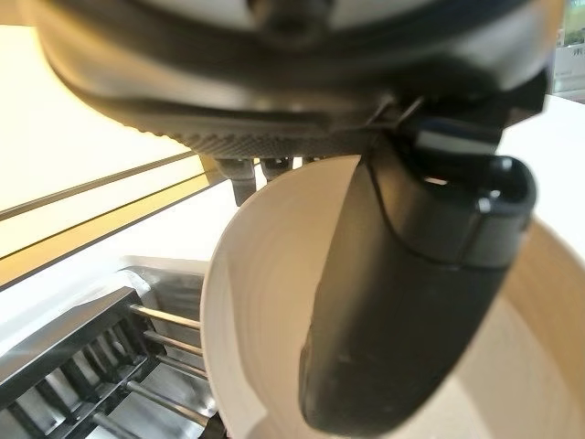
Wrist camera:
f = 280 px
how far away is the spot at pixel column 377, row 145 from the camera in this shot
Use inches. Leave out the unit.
2.4
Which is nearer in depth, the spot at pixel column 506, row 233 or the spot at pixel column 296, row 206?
spot at pixel column 506, row 233
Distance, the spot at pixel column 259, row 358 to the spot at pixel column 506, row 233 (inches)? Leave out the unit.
4.9
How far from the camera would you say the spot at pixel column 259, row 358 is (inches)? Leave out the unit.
5.6
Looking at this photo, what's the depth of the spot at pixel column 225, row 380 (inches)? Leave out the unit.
5.2
